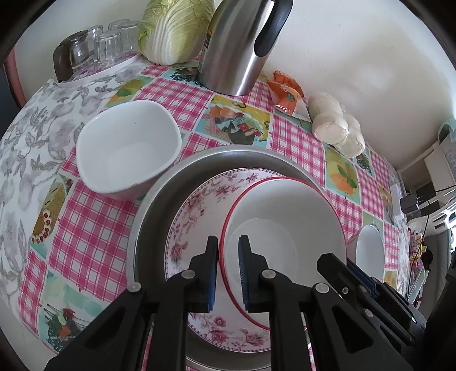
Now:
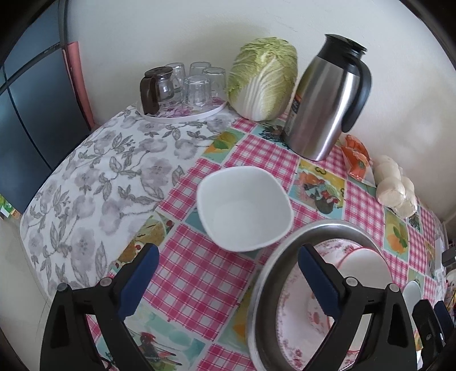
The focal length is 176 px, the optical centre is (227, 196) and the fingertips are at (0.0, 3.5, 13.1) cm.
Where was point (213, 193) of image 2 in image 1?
[99, 138]
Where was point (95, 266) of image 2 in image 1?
[19, 248]
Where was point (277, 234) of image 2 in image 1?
[158, 166]
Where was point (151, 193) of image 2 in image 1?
[55, 157]
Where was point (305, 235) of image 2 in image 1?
[198, 165]
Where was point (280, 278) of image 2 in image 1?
[168, 221]
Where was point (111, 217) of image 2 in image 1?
[25, 192]
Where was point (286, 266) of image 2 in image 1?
[174, 206]
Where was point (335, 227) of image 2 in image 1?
[240, 153]
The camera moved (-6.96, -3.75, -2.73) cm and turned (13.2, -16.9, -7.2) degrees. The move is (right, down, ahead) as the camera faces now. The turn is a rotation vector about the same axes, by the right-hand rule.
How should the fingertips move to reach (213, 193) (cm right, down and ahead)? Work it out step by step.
Match in image 1: (99, 138)
Lens distortion: too large to triangulate
Estimated depth ≈ 23.3 cm
Right of the camera = (x - centre x) × depth / focal length = (213 - 227) × 23.3 / 176 = -1.9 cm
Down from the camera = (y - centre y) × depth / focal length = (193 - 196) × 23.3 / 176 = -0.4 cm
Offset = (right, down, depth) - fingertips = (-1.9, -0.4, 23.3) - (0.0, 3.5, 13.1) = (-1.9, -3.9, 10.2) cm
If I closed now, would that point be between the fingertips? no
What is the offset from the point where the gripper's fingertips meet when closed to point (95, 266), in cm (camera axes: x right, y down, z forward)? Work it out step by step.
Match in image 1: (19, 248)
Lens distortion: too large to triangulate
Estimated depth ≈ 19.4 cm
Right of the camera ≈ -20.2 cm
Down from the camera ≈ 10.7 cm
Offset = (right, down, depth) - fingertips = (-20.2, 10.7, 19.4) - (0.0, 3.5, 13.1) = (-20.2, 7.2, 6.3) cm
If I closed now, would that point be between the fingertips? no
